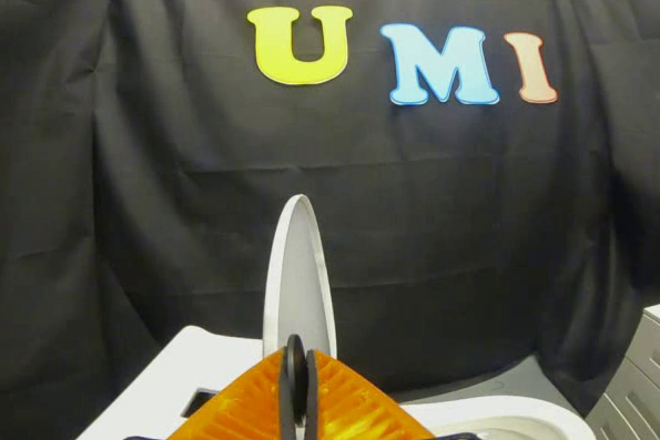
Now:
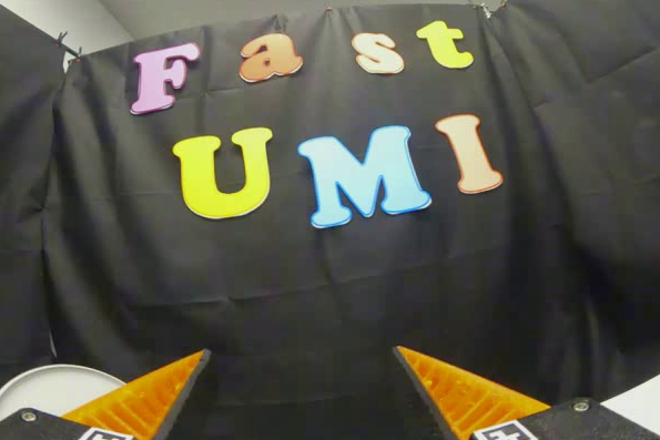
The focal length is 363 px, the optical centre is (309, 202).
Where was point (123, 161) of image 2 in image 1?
[191, 25]
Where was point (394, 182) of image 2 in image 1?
[468, 75]
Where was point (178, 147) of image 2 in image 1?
[253, 15]
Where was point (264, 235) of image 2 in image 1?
[339, 106]
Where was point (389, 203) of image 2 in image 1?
[463, 93]
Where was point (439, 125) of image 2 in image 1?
[508, 37]
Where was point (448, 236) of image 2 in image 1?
[508, 137]
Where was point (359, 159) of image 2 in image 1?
[438, 48]
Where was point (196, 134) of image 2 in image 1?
[273, 5]
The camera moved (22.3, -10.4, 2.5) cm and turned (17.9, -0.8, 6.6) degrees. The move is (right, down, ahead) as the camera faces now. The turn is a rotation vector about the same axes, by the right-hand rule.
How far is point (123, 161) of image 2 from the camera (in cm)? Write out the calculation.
Same point in image 1: (191, 25)
Lens distortion: too large to triangulate
Estimated depth ≈ 112.6 cm
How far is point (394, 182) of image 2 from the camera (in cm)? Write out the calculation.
Same point in image 1: (468, 75)
Lens distortion: too large to triangulate
Estimated depth ≈ 112.4 cm
